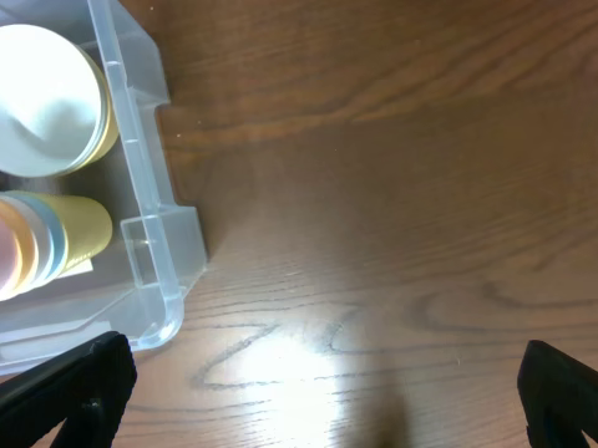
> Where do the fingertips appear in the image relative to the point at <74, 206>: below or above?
Below
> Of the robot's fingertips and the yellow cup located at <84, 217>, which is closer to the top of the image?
The yellow cup located at <84, 217>
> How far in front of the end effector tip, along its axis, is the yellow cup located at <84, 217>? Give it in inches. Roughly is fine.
10 inches
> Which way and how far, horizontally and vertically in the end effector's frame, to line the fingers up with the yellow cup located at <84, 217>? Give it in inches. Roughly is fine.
Left 8 inches, down 3 inches
